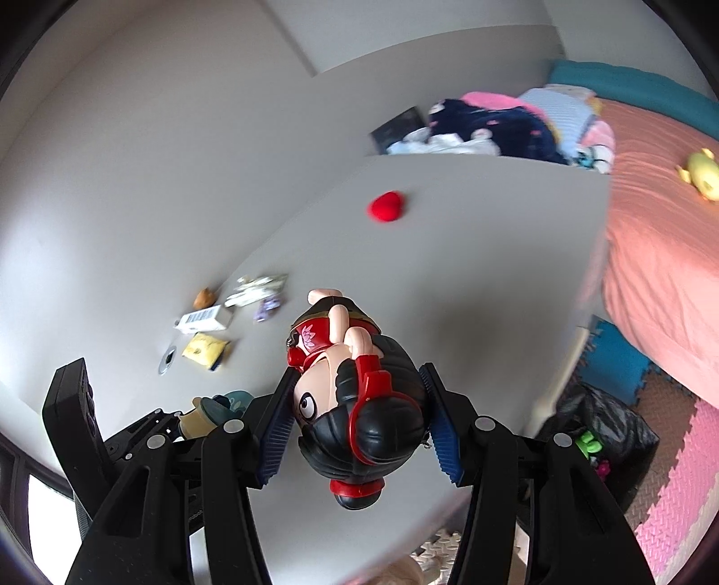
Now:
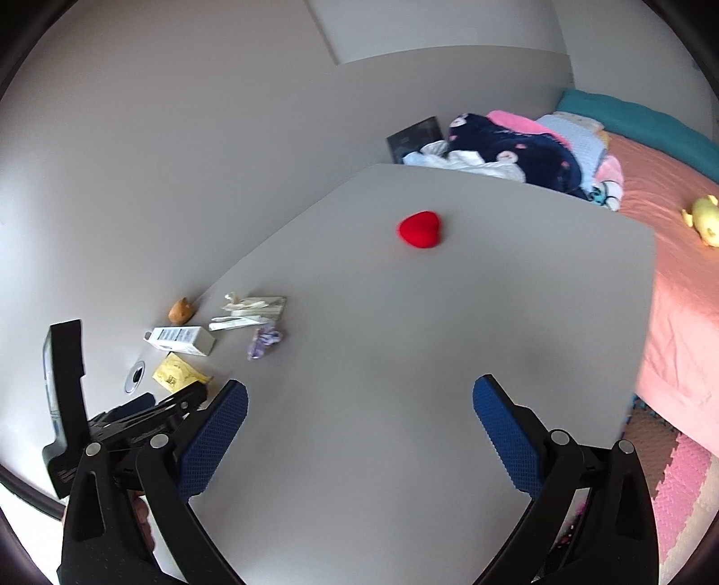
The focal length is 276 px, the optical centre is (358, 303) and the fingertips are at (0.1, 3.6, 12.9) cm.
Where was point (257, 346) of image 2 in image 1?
[262, 311]
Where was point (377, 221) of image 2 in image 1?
[353, 205]
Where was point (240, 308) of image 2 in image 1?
[250, 286]
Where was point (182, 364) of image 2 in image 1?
[206, 337]
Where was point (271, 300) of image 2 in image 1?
[274, 277]
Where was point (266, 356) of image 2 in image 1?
[270, 318]
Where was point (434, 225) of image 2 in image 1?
[397, 202]
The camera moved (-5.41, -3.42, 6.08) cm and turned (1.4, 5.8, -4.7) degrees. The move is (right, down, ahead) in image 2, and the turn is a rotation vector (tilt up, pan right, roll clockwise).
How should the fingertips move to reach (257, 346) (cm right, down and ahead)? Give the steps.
Match in image 1: (262, 311)
Lens distortion: too large to triangulate
Estimated depth ~ 24.8 cm
Right of the camera ~ -9.6 cm
Down from the camera ~ 4.1 cm
From the fingertips = (right, down, depth) - fingertips = (-9.6, 4.1, 24.8) - (0.1, 3.6, 12.9) = (-9.7, 0.5, 11.9) cm
Between the fingers? no
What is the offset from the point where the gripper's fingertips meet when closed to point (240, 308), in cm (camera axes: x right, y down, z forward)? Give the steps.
Match in image 1: (250, 286)
Lens distortion: too large to triangulate
Estimated depth ~ 28.3 cm
Right of the camera ~ -12.9 cm
Down from the camera ~ 0.5 cm
From the fingertips = (right, down, depth) - fingertips = (-12.9, 0.5, 28.3) - (0.1, 3.6, 12.9) = (-13.0, -3.1, 15.4) cm
Between the fingers? no
